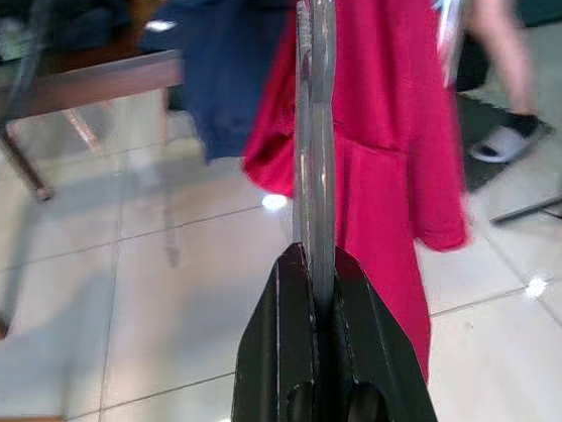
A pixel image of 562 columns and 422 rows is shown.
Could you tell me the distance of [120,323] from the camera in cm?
107.2

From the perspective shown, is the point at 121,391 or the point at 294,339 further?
the point at 121,391

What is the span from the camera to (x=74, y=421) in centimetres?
91.8

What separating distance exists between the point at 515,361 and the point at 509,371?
0.080 feet

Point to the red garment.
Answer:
(380, 144)

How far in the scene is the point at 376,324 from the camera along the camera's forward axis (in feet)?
0.240

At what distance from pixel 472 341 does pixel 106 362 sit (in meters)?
0.858

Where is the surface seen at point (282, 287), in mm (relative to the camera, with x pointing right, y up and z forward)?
(0, -15, 79)

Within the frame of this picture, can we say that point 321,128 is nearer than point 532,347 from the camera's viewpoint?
Yes

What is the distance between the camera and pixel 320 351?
76 mm

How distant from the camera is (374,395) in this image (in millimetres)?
63

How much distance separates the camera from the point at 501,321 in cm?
90.2

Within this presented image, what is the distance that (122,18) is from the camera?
2.560ft

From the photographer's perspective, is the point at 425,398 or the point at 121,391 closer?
the point at 425,398

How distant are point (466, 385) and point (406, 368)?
913 mm

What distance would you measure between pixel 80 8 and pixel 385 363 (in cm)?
83.3

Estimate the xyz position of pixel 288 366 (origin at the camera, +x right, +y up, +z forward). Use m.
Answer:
(0.001, -0.025, 0.065)

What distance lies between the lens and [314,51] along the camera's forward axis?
8.0 centimetres
